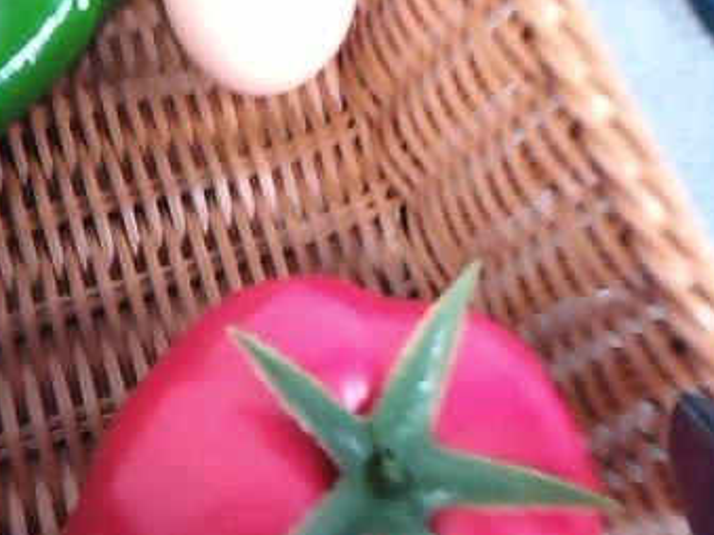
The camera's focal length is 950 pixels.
Q: between the tomato at [338, 523] and the spot at [559, 146] which is further from camera
A: spot at [559, 146]
Q: between the spot at [283, 34] and the spot at [295, 316] which is further from camera
A: spot at [283, 34]
Q: between the spot at [660, 413] and the spot at [451, 51] which is further from camera
A: spot at [451, 51]
Q: between the spot at [194, 51] and the spot at [156, 466] which is further from camera
A: spot at [194, 51]
